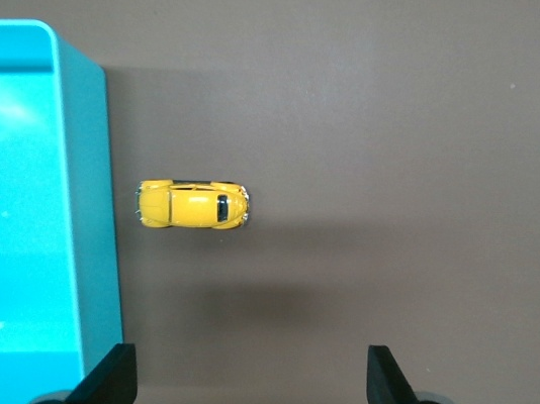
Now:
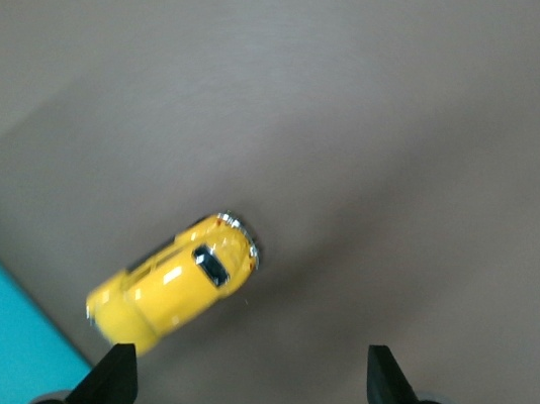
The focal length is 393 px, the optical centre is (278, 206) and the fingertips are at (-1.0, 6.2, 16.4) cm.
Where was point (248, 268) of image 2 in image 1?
[237, 223]
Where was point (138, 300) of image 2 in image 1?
[173, 198]
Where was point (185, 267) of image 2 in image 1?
[209, 200]
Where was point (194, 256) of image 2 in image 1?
[218, 198]
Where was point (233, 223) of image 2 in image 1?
[245, 195]
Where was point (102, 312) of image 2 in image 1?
[149, 191]
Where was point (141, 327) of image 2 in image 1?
[164, 212]
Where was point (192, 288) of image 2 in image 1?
[203, 212]
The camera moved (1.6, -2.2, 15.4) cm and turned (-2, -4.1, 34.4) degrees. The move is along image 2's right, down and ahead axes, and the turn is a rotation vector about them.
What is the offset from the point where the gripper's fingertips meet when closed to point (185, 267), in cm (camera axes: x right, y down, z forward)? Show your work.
In image 1: (209, 200)
Lens distortion: small
Corrected for the turn = (209, 200) rotated by (2, 4.1, -34.4) degrees = (241, 219)
Parallax in x = 241 - 185 = 56 px
Pixels from centre = 241 - 278 = -37 px
Depth = (focal length * move right - pixels from centre * move ahead) / parallax = (393 * 1.6 - (-37) * 15.4) / 56 = (628.8 - (-569.8)) / 56 = 1198.6 / 56 = 21.4 cm
Right of the camera = (x - centre x) * depth / focal length = (185 - 278) * 21.4 / 393 = -5.1 cm
Down from the camera = (y - centre y) * depth / focal length = (267 - 206) * 21.4 / 393 = 3.3 cm
From the fingertips = (right, down, depth) - fingertips = (-5.1, 3.3, 21.4) - (-1.0, 6.2, 16.4) = (-4.1, -2.9, 5.0) cm
Between the fingers? no
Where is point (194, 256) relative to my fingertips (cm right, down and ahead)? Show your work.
In image 1: (218, 198)
Lens distortion: small
Corrected for the turn = (218, 198) rotated by (2, 4.1, -34.4) degrees = (247, 212)
Parallax in x = 247 - 194 = 53 px
Pixels from centre = 247 - 278 = -31 px
Depth = (focal length * move right - pixels from centre * move ahead) / parallax = (393 * 1.6 - (-31) * 15.4) / 53 = (628.8 - (-477.4)) / 53 = 1106.2 / 53 = 20.9 cm
Right of the camera = (x - centre x) * depth / focal length = (194 - 278) * 20.9 / 393 = -4.5 cm
Down from the camera = (y - centre y) * depth / focal length = (256 - 206) * 20.9 / 393 = 2.7 cm
From the fingertips = (right, down, depth) - fingertips = (-4.5, 2.7, 20.9) - (-1.0, 6.2, 16.4) = (-3.5, -3.5, 4.5) cm
Between the fingers? no
